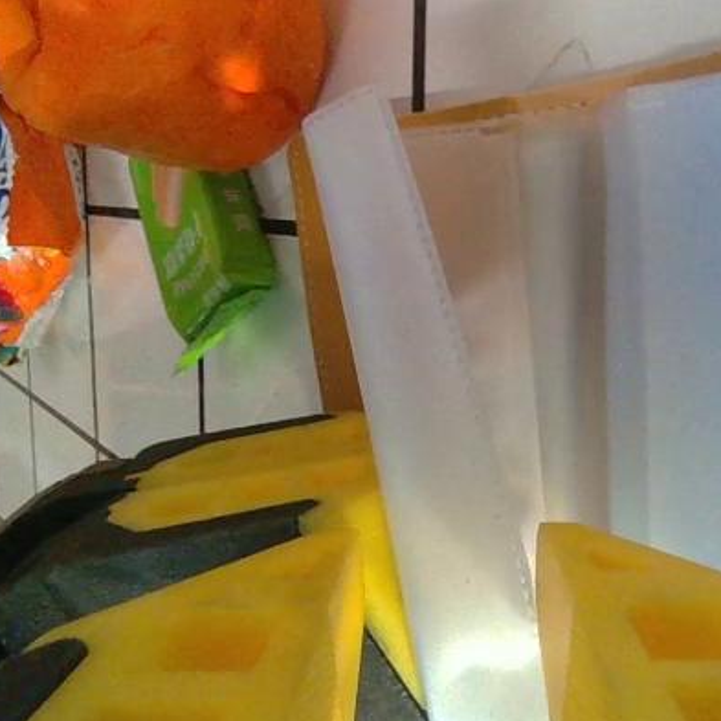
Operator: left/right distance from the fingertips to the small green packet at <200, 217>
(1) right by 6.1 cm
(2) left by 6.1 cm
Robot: 2
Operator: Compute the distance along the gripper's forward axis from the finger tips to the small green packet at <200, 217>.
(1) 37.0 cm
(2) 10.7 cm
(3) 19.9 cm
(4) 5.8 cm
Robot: 2
